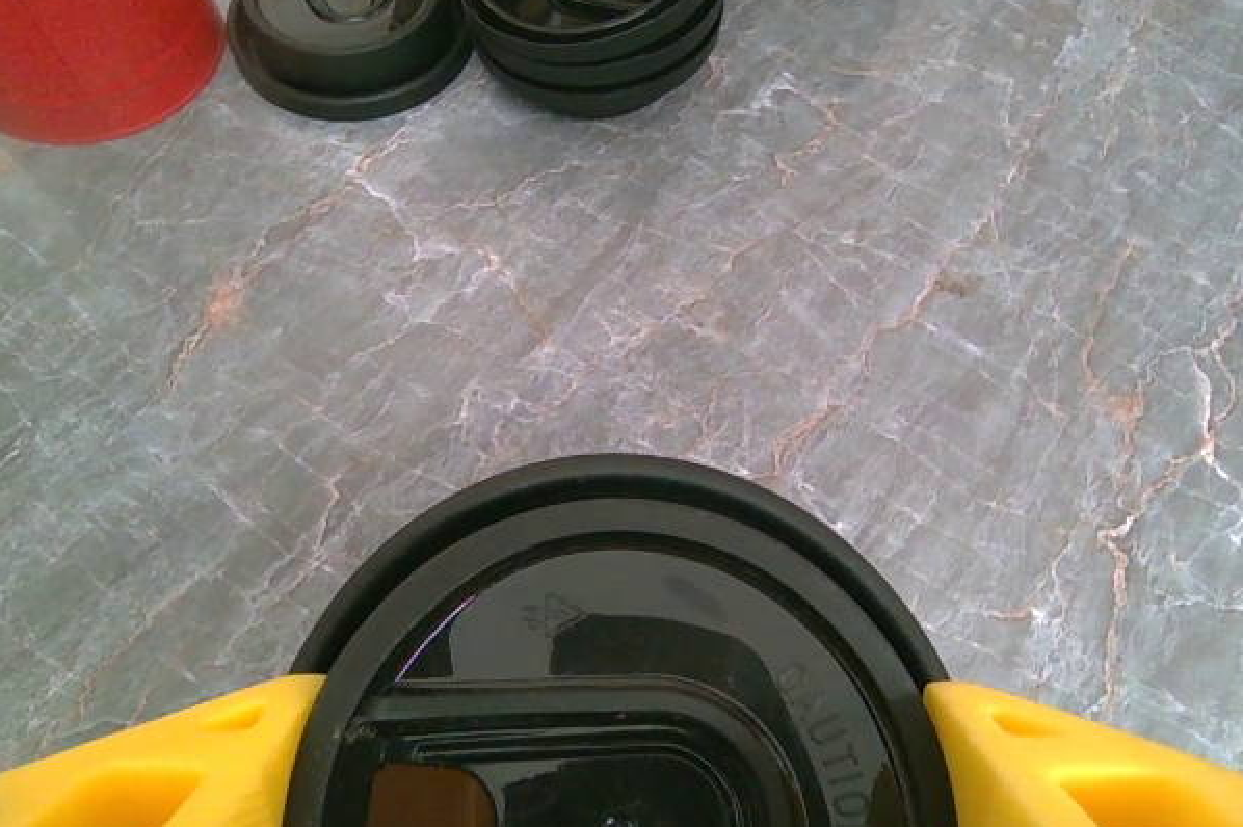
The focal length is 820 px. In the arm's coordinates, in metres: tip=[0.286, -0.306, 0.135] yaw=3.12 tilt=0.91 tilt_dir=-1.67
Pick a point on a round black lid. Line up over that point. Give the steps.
Round black lid: at (620, 692)
Spot straight below the gripper: (628, 726)
Offset right in the picture ~ -0.001 m
Offset up in the picture ~ 0.003 m
Picture right, in the arm's axes = (cos(yaw), sin(yaw)) = (cos(3.12), sin(3.12)) = (-1.000, 0.022)
Picture up, in the arm's axes = (-sin(yaw), cos(yaw)) = (-0.022, -1.000)
Move = offset right * picture right + offset up * picture up = -0.001 * (-1.000, 0.022) + 0.003 * (-0.022, -1.000) = (0.001, -0.003) m
New position = tip + move = (0.286, -0.306) + (0.001, -0.003) = (0.287, -0.309) m
Distance to move = sqrt(0.001**2 + (-0.003)**2) = 0.003 m
Lined up before the move (within 0.02 m)? 0.003 < 0.02, so yes
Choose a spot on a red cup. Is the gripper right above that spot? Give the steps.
Red cup: at (90, 17)
Spot straight below the gripper: (628, 726)
Offset right in the picture ~ -0.155 m
Offset up in the picture ~ 0.208 m
Picture right, in the arm's axes = (cos(yaw), sin(yaw)) = (cos(3.12), sin(3.12)) = (-1.000, 0.022)
Picture up, in the arm's axes = (-sin(yaw), cos(yaw)) = (-0.022, -1.000)
Move = offset right * picture right + offset up * picture up = -0.155 * (-1.000, 0.022) + 0.208 * (-0.022, -1.000) = (0.150, -0.211) m
New position = tip + move = (0.286, -0.306) + (0.150, -0.211) = (0.436, -0.517) m
Distance to move = sqrt(0.150**2 + (-0.211)**2) = 0.259 m
Lined up (within 0.02 m)? 0.259 >= 0.02, so no
